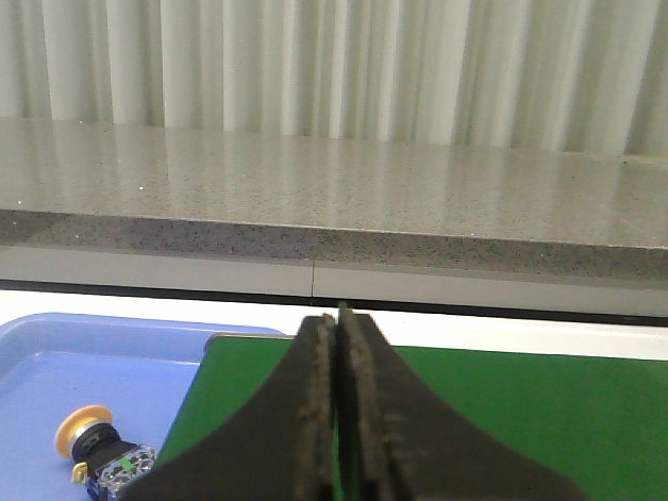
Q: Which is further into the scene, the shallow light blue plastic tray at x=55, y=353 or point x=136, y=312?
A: point x=136, y=312
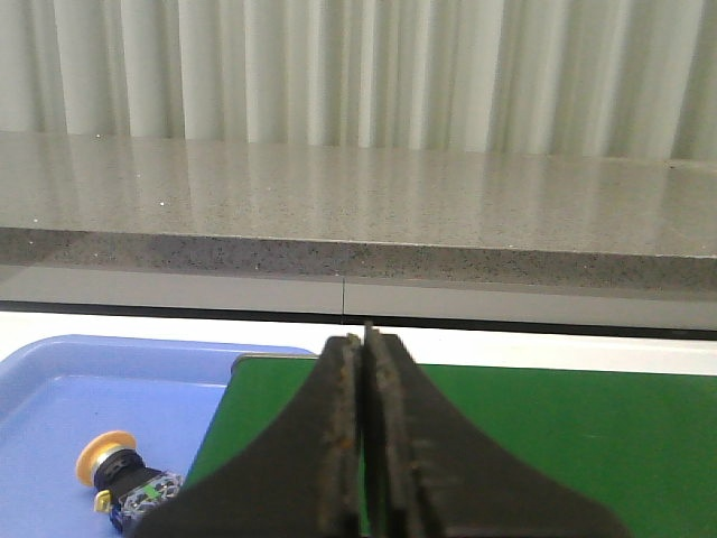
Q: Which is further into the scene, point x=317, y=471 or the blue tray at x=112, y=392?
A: the blue tray at x=112, y=392
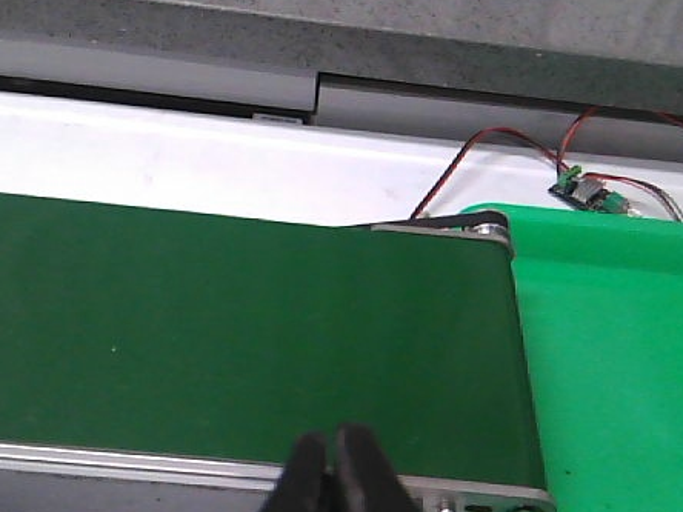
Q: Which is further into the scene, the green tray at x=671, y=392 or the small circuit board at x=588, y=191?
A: the small circuit board
